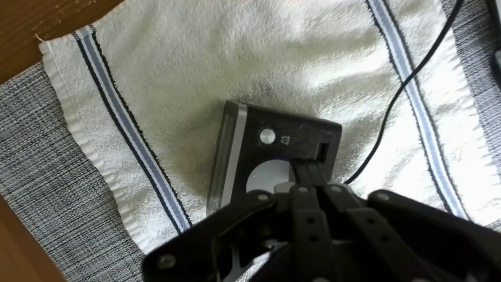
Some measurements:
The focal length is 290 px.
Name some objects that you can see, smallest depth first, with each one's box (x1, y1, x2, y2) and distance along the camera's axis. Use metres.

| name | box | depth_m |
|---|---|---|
| black alarm clock | [207, 101, 342, 215] | 0.182 |
| white striped towel | [40, 0, 501, 253] | 0.239 |
| gray woven placemat | [0, 1, 501, 282] | 0.253 |

